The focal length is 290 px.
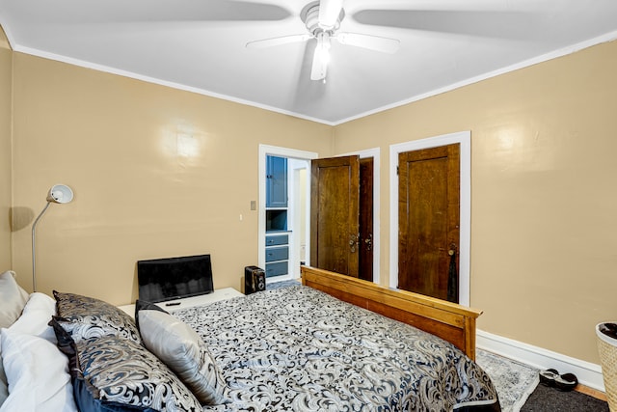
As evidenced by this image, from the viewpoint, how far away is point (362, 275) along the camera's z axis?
399 centimetres

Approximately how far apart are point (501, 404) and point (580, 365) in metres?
0.85

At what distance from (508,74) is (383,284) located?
261 centimetres

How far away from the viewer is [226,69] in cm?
278

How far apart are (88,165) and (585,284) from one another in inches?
172

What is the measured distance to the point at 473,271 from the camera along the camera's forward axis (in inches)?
115

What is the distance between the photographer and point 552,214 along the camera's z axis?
2.45 metres

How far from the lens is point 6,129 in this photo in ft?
7.38

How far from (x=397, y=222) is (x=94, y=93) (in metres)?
3.45

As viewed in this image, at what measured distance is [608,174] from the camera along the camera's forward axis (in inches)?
86.4

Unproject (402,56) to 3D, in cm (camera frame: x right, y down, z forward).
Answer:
(80, -128, 248)

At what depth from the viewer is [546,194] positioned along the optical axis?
8.16 feet

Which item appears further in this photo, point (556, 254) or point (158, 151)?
point (158, 151)

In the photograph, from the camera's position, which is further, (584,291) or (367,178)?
(367,178)

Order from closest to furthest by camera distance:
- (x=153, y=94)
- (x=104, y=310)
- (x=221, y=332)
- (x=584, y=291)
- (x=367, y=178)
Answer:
(x=104, y=310) < (x=221, y=332) < (x=584, y=291) < (x=153, y=94) < (x=367, y=178)

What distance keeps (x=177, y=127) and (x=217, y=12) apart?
1535 mm

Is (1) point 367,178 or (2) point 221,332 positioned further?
(1) point 367,178

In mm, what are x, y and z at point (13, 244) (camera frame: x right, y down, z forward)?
(-2433, 318, 2387)

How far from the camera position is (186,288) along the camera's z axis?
3.08 metres

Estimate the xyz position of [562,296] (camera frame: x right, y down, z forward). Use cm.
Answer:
(210, 75, 240)

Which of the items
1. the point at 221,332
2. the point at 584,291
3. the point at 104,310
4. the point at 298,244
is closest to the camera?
the point at 104,310

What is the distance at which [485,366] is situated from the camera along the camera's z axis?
8.31 ft

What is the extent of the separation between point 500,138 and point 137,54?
338 cm
